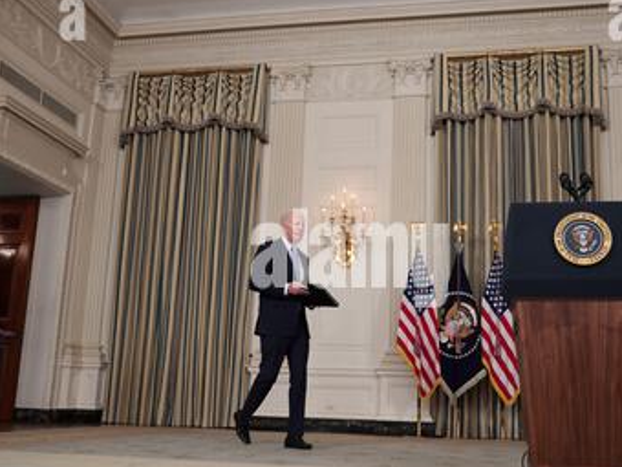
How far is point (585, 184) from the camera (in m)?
2.54
